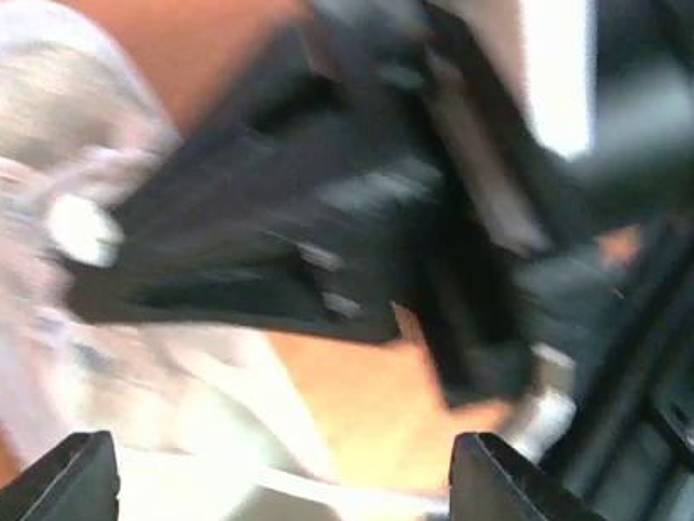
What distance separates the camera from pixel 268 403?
0.193m

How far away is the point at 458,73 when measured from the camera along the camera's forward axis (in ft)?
0.387

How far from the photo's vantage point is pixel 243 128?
0.131 m

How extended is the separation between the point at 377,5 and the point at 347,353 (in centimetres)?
21.8

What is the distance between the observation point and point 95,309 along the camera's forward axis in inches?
5.71

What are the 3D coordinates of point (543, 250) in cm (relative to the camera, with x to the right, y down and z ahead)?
(2.9, -0.2, 10.1)

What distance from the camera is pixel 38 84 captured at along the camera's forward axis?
220 millimetres

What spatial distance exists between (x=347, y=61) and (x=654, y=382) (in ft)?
1.034

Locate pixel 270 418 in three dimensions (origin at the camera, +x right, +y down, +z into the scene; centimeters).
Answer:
(-2.2, 4.5, 19.2)

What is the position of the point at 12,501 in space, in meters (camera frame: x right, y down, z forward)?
(-0.037, 0.027, 0.070)

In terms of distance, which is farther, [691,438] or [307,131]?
[691,438]

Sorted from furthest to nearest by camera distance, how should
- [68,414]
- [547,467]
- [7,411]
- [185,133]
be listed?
[547,467] > [7,411] > [68,414] > [185,133]

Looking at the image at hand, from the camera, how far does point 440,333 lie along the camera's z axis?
13.8 centimetres

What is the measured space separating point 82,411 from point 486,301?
11.6 cm

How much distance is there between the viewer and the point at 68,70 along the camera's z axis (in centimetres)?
22.5

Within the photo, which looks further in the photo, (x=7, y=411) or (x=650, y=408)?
(x=650, y=408)

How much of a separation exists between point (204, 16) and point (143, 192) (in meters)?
0.216

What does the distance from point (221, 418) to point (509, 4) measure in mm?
134

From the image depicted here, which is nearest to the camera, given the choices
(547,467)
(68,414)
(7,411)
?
(68,414)

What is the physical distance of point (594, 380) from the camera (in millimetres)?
364

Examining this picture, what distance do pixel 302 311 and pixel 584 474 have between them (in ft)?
0.776

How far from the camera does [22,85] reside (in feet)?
0.709

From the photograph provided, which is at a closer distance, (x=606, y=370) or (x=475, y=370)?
(x=475, y=370)
